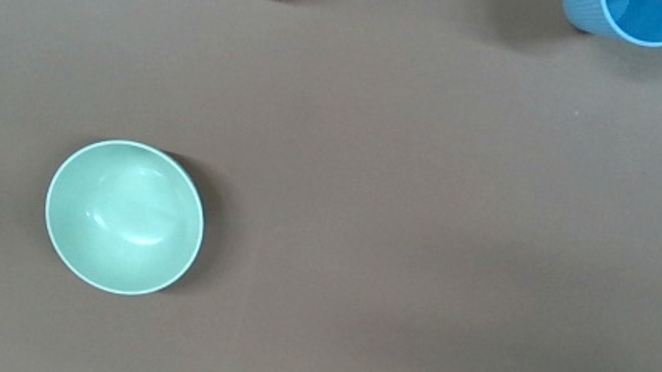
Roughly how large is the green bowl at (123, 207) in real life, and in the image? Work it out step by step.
Actual size ~ 13.4 cm
Edges: (46, 217), (203, 217)
Apparent size = 203 - 46 = 157 px
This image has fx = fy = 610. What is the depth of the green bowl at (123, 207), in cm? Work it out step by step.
Depth = focal length * actual size / apparent size = 610 * 13.4 / 157 = 52.1 cm
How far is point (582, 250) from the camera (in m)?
0.559
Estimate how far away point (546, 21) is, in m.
0.511
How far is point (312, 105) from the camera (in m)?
0.536
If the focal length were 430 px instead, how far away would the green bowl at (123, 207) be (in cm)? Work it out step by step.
Depth = focal length * actual size / apparent size = 430 * 13.4 / 157 = 36.7 cm
